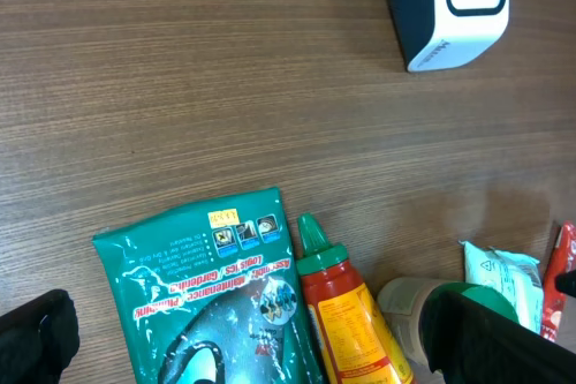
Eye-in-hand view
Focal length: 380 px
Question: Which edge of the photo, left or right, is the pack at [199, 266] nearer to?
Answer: left

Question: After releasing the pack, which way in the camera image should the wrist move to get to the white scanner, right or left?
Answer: right

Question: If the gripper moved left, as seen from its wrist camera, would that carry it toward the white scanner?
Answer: no

